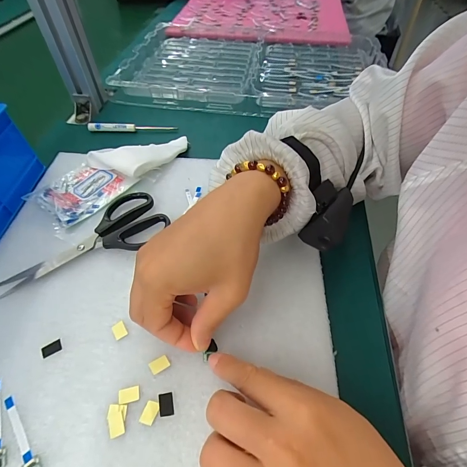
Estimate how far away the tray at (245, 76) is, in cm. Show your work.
Endpoints: (106, 84), (385, 58)
Actual span ~ 53.8 cm
Span in the image = sqrt((385 - 106)**2 + (84 - 58)**2) = 280 px
Focal length ~ 300 px
Depth = focal length * actual span / span in the image = 300 * 53.8 / 280 = 57.6 cm
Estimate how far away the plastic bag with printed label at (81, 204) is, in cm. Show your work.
Endpoints: (59, 236), (139, 179)
Actual span ~ 11.4 cm
Span in the image = sqrt((139 - 59)**2 + (236 - 179)**2) = 98 px
Depth = focal length * actual span / span in the image = 300 * 11.4 / 98 = 34.9 cm
